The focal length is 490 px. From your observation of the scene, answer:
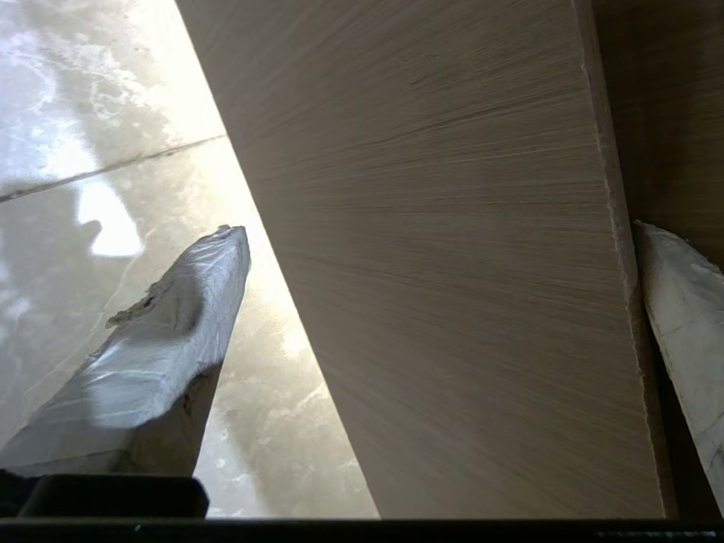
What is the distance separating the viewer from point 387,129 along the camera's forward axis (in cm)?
15.3

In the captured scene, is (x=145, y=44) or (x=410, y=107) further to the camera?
(x=145, y=44)

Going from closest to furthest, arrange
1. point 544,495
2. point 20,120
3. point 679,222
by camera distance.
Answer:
point 679,222, point 544,495, point 20,120

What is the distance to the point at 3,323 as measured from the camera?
37.9 centimetres

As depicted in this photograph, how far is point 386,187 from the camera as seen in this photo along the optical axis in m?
0.17

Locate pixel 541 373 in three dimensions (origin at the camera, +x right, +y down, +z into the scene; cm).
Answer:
(5.2, 3.0, 13.8)

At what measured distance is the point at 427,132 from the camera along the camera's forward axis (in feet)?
0.45

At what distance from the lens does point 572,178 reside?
0.342 feet

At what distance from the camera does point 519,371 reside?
0.15 m

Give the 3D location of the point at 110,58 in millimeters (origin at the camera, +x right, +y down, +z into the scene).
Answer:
(-198, -168, 396)

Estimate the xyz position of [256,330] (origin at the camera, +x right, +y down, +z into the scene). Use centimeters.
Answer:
(-9.9, 5.6, 47.0)

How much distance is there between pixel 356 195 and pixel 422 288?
43mm

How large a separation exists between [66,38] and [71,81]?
0.03 meters

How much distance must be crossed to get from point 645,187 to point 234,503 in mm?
502

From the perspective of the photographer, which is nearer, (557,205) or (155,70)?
(557,205)

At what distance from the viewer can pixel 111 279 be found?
407 mm

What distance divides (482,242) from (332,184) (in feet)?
0.26

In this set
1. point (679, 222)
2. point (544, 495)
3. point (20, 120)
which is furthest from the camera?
point (20, 120)

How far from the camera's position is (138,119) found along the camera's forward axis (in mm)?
408

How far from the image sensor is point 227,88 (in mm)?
243

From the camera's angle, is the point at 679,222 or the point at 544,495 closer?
the point at 679,222
